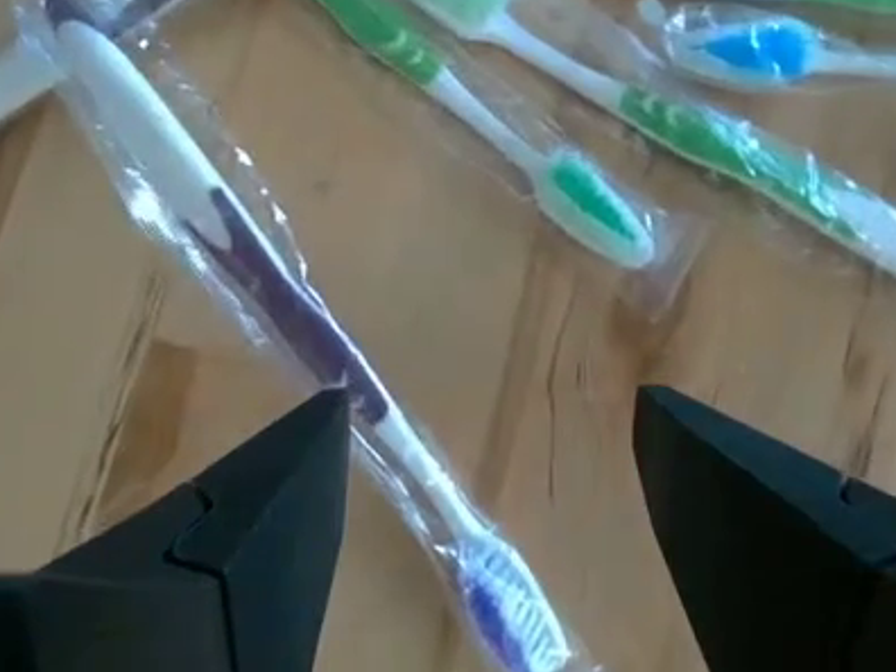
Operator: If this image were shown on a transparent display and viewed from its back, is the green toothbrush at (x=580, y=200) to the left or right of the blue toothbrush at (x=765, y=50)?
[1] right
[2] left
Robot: 1
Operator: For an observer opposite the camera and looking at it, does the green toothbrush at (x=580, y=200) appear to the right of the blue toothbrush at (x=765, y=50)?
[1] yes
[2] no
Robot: 1
